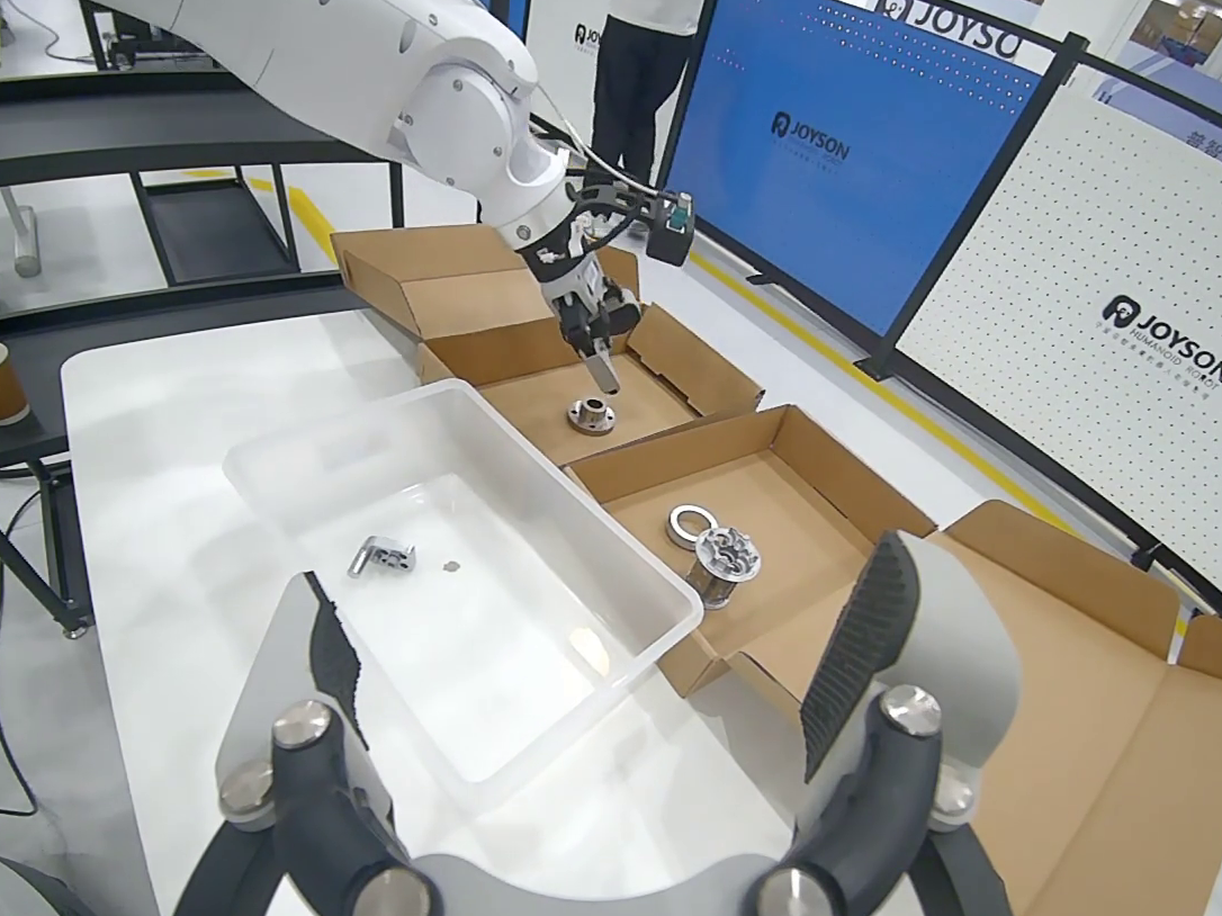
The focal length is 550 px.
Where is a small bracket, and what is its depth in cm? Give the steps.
Pixel: (385, 559)
Edge pixels: (355, 557), (414, 551)
Apparent span = sqrt((414 - 355)^2 + (557 - 551)^2) = 59 px
Physical span ≈ 4.5 cm
Distance from the camera = focal length * physical span / apparent span = 550 * 4.5 / 59 = 41.9 cm
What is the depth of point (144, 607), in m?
0.367
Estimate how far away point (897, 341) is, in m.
1.974
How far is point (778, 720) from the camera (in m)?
0.411
